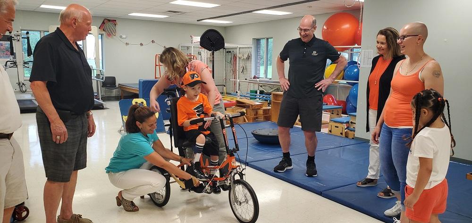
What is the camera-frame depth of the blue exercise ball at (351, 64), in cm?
903.9
